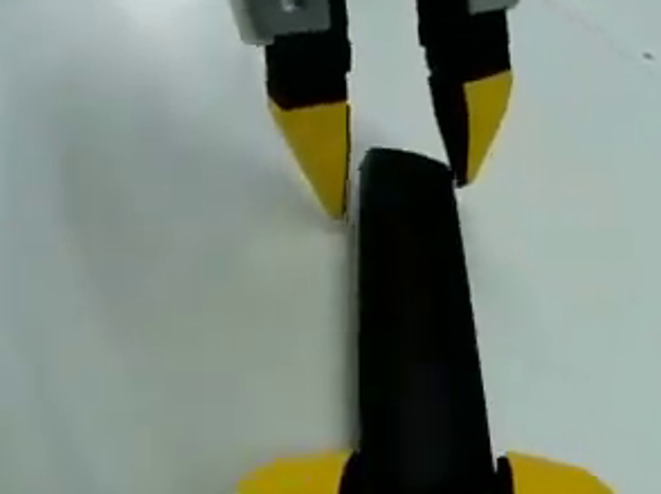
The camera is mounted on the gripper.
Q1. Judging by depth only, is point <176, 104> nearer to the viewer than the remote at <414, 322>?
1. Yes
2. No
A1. 2.

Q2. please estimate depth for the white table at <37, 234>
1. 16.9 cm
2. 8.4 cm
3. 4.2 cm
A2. 1.

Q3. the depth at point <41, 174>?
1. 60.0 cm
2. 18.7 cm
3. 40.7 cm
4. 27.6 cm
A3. 2.

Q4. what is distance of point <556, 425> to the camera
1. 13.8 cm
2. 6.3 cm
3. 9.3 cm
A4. 1.

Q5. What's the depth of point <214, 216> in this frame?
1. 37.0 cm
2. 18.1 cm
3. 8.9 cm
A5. 2.

